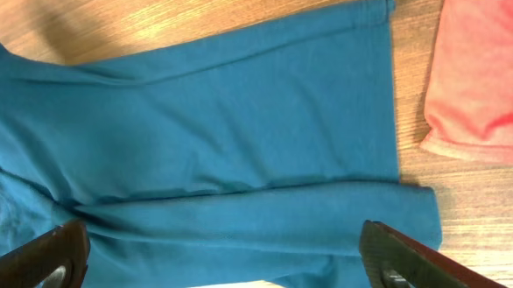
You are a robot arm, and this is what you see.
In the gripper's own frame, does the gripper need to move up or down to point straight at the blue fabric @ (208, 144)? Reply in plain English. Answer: The gripper should go down.
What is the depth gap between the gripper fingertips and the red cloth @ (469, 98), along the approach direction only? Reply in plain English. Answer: Something like 180 mm.
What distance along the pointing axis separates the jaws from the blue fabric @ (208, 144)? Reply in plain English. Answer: 240 mm from the fingertips.
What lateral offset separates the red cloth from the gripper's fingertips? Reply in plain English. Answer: Something like 222 mm right.
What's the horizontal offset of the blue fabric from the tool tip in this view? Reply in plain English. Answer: Close to 28 mm left.
